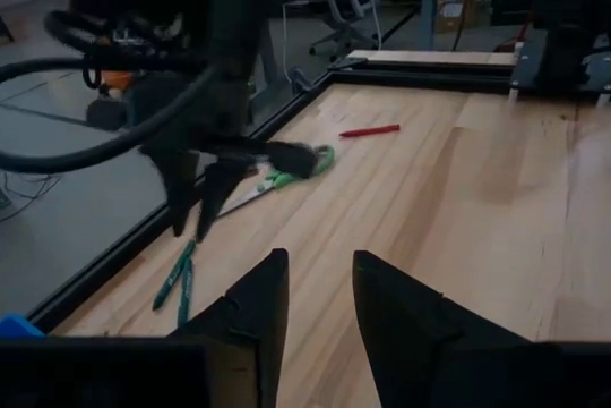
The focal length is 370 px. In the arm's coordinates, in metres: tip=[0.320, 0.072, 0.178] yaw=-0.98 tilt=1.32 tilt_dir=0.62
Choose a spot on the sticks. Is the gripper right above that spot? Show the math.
Sticks: pixel (173, 282)
Going straight down, the gripper lands: below the picture
Error right in the picture ≈ -0.152 m
Error up in the picture ≈ 0.177 m
Picture right, in the arm's axes = (cos(yaw), sin(yaw)) = (cos(-0.98), sin(-0.98)) = (0.557, -0.830)
Picture up, in the arm's axes = (-sin(yaw), cos(yaw)) = (0.830, 0.557)
Move = error right × picture right + error up × picture up = -0.152 × (0.557, -0.830) + 0.177 × (0.830, 0.557) = (0.062, 0.225) m
Target = tip + move = (0.320, 0.072) + (0.062, 0.225) = (0.382, 0.297) m
Length of the move = √(0.062² + 0.225²) = 0.233 m
Lined up (within 0.02 m)? 0.233 ≥ 0.02, so no
